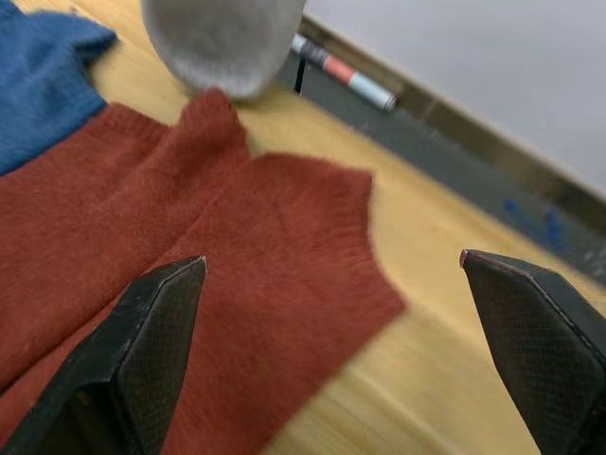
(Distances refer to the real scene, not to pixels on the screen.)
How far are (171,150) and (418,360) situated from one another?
0.15 m

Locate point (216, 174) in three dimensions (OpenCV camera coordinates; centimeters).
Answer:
(-4.5, -2.5, 18.9)

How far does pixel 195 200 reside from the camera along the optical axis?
0.18m

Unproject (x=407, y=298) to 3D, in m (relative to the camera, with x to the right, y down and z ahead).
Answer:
(0.048, 0.034, 0.170)

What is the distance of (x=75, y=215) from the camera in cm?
16.8

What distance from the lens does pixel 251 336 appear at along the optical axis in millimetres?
149

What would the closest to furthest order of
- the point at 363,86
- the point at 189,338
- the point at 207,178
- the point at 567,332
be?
the point at 567,332, the point at 189,338, the point at 207,178, the point at 363,86

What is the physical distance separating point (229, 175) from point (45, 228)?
0.09 metres

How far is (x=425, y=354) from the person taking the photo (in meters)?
0.16

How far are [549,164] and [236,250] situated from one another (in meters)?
1.05

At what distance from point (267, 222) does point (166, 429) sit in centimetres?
11.5

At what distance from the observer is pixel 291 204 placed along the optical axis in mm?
185

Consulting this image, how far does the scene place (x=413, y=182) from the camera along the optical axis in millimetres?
199

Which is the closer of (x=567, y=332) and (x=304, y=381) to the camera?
(x=567, y=332)

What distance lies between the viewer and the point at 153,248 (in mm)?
166

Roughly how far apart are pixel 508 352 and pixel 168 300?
75mm

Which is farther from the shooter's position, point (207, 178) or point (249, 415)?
point (207, 178)

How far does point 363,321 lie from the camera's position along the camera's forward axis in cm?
15.8

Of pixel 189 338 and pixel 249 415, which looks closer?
pixel 189 338

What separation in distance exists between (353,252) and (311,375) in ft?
0.19

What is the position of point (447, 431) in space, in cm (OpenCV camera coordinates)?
(5.8, 8.4, 14.7)

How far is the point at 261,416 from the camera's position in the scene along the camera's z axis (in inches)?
5.33

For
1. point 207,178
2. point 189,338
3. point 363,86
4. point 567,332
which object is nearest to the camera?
point 567,332
